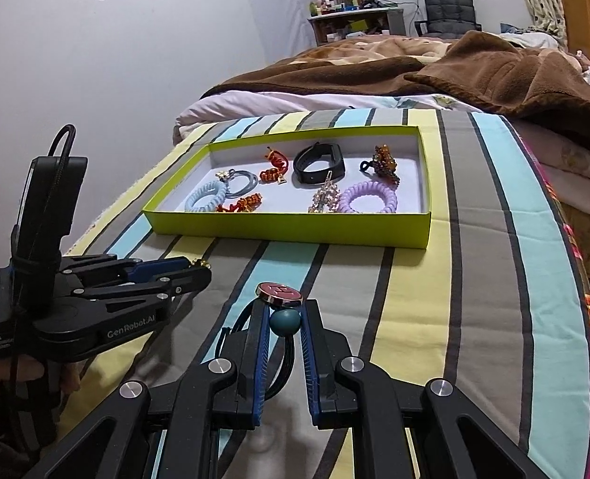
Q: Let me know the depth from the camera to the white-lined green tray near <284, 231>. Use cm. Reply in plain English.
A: The white-lined green tray near <284, 231> sits 23.2 cm from the camera.
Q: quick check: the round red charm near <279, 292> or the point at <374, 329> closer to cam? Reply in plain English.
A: For the round red charm near <279, 292> versus the point at <374, 329>, closer to the camera is the round red charm near <279, 292>.
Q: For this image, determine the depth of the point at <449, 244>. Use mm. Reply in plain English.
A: The point at <449, 244> appears at a camera distance of 197 mm.
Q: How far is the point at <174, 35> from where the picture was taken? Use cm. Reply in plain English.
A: Relative to the camera, the point at <174, 35> sits at a depth of 117.2 cm.
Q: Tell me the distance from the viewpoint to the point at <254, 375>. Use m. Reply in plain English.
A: Along the camera's viewing axis, the point at <254, 375> is 0.077 m out.
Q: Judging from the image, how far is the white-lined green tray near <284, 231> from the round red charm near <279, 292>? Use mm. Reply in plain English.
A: The white-lined green tray near <284, 231> and the round red charm near <279, 292> sit about 112 mm from each other.
